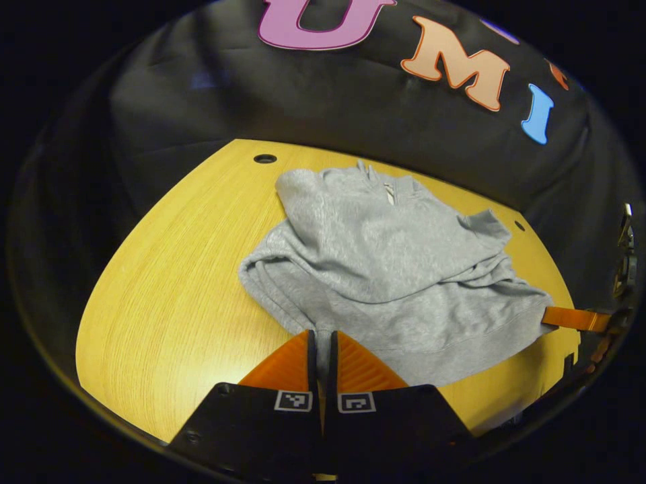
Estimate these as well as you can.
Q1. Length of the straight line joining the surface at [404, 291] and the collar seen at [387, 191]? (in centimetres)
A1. Roughly 25.5cm

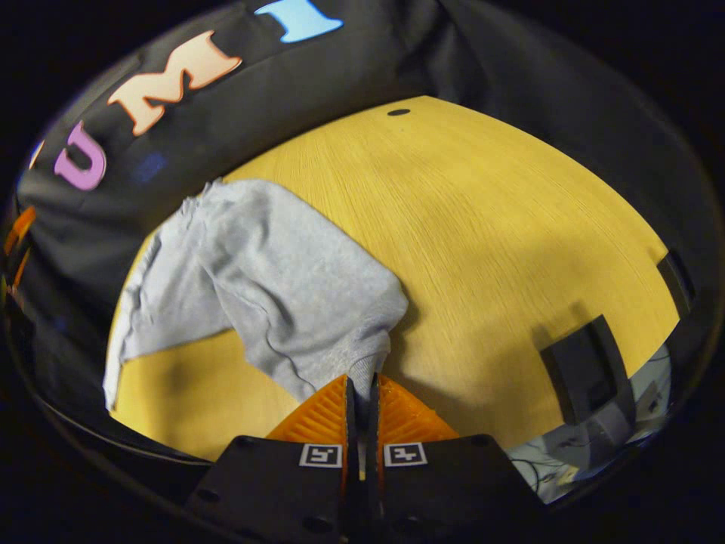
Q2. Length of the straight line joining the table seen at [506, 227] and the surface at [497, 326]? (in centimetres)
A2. Roughly 11.2cm

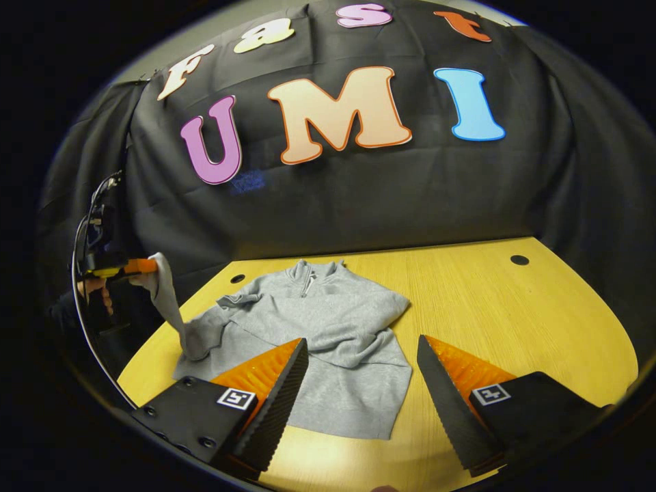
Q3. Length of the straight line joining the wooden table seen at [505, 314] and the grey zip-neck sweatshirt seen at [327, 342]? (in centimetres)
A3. Roughly 33.3cm

